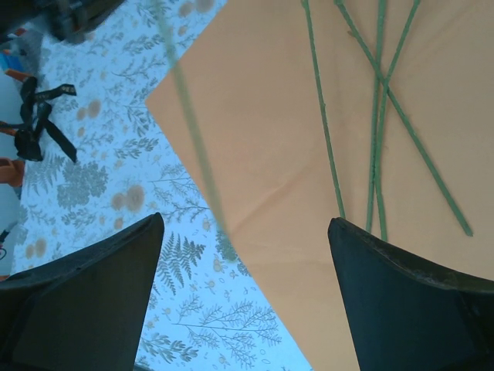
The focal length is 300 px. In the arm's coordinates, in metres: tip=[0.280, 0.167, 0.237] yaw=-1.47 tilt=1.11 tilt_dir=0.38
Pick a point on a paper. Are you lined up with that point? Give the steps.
Paper: at (248, 67)
Going straight down, the gripper lands at: (344, 230)
Error right in the picture: about -0.122 m
Error up in the picture: about 0.230 m
Picture right, in the arm's axes = (cos(yaw), sin(yaw)) = (cos(-1.47), sin(-1.47)) = (0.101, -0.995)
Picture up, in the arm's axes = (-sin(yaw), cos(yaw)) = (0.995, 0.101)
Move = error right * picture right + error up * picture up = -0.122 * (0.101, -0.995) + 0.230 * (0.995, 0.101) = (0.217, 0.145) m
Target = tip + move = (0.280, 0.167) + (0.217, 0.145) = (0.497, 0.312) m
Distance to move = sqrt(0.217^2 + 0.145^2) = 0.261 m
Lined up (within 0.02 m)? 0.261 >= 0.02, so no
